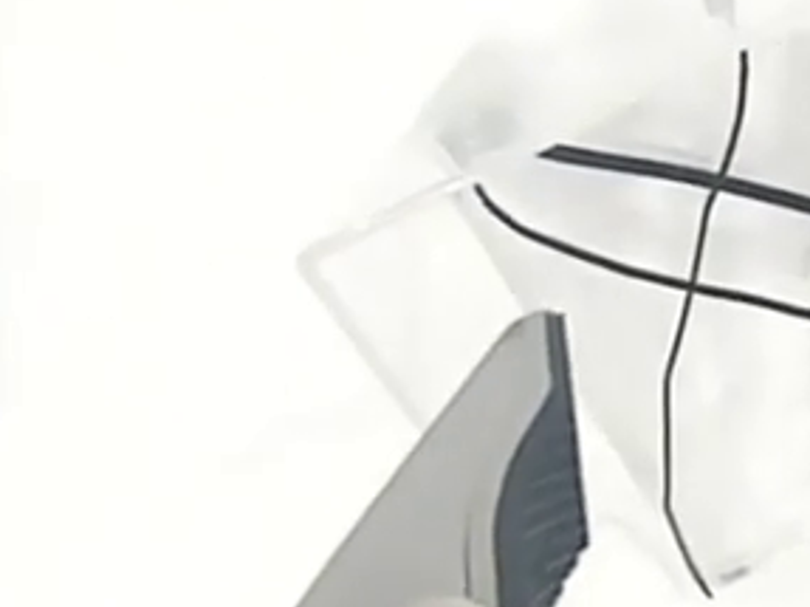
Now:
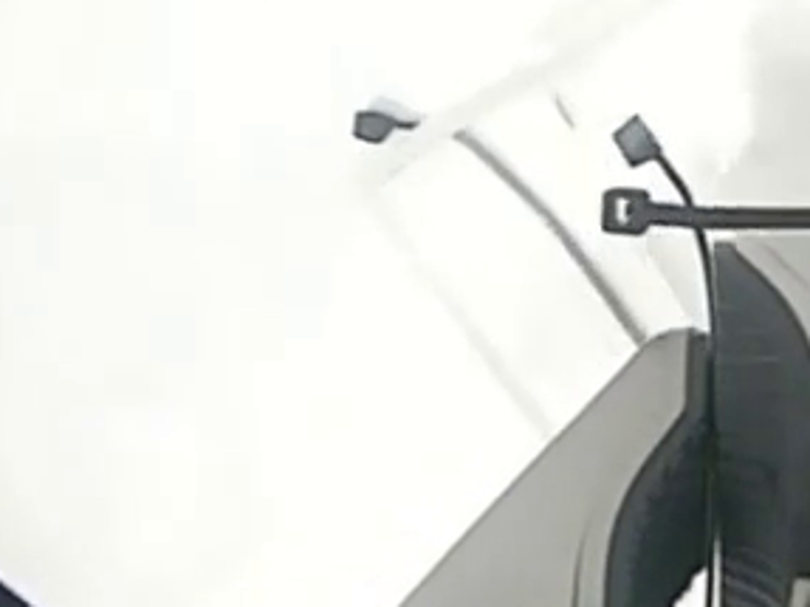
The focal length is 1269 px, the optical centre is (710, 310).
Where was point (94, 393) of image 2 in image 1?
out of view
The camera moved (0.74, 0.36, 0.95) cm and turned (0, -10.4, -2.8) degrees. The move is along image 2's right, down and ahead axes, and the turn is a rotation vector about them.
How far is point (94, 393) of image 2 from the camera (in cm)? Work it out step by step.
Same point in image 1: out of view, so can't triangulate
Depth by eye ≈ 20.5 cm
